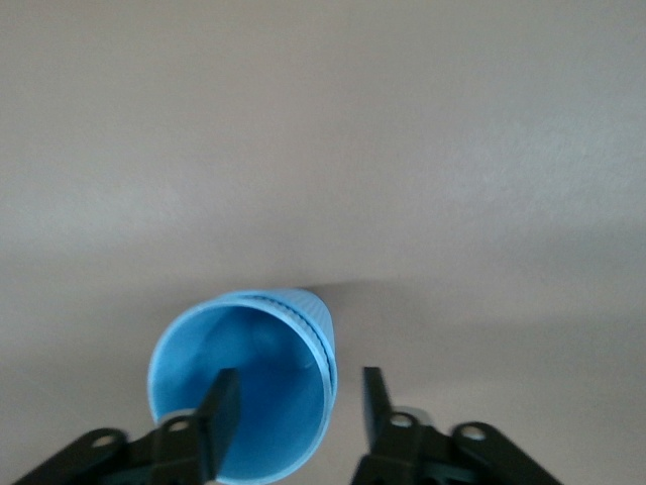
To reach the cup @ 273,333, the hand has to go left.
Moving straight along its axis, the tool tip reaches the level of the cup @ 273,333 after 106 millimetres.
